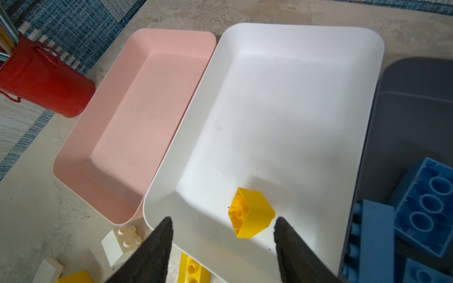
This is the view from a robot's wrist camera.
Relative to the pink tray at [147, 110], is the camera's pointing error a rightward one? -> Yes
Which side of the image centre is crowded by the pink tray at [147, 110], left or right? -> Left
